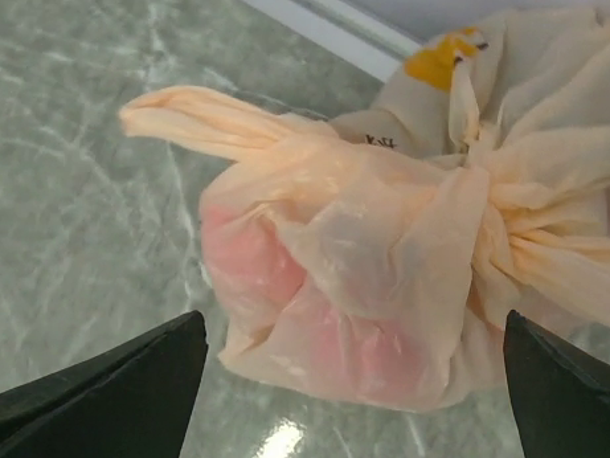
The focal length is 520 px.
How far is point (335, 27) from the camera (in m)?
0.373
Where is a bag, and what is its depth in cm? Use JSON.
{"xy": [376, 240], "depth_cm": 21.9}
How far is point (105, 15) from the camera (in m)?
0.397
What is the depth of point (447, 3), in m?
0.352
